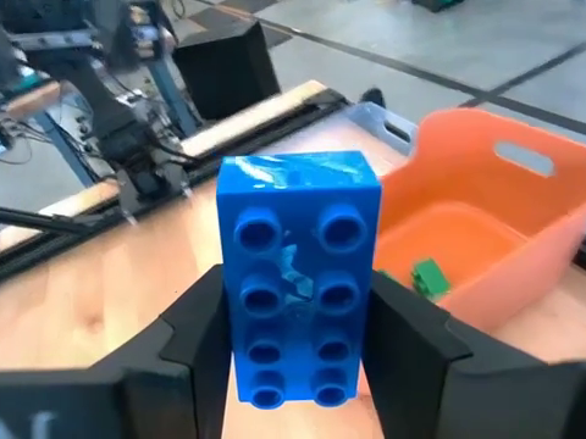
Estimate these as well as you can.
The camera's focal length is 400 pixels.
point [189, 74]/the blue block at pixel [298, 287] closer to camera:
blue block at pixel [298, 287]
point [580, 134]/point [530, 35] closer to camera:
point [580, 134]
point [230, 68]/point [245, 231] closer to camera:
point [245, 231]
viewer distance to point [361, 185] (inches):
3
